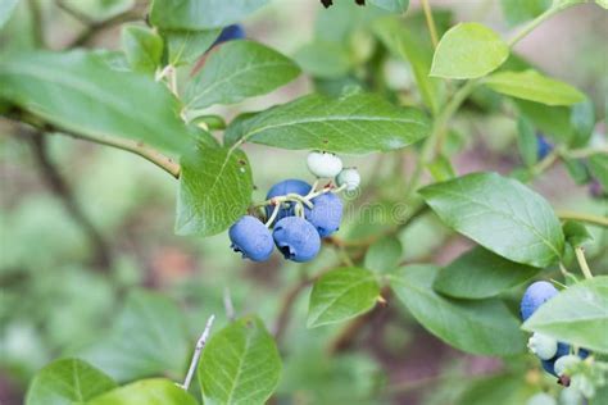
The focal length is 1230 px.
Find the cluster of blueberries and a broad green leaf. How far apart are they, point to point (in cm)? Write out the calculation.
Cluster of blueberries: pixel (296, 213), depth ~ 33.3 cm
Broad green leaf: pixel (334, 124), depth ~ 33.6 cm
Difference in the image plane ~ 2.6 cm
Depth difference = 33.6 - 33.3 = 0.3 cm
Straight-line distance = sqrt(difference in the image plane**2 + depth difference**2) = sqrt(2.6**2 + 0.3**2) = 2.6 cm
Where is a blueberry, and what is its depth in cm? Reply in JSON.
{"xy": [296, 239], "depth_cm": 32.3}
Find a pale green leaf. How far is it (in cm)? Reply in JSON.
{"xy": [499, 217], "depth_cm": 34.6}
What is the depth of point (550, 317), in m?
0.291
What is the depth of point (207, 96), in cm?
36.8
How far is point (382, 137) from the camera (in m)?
0.334
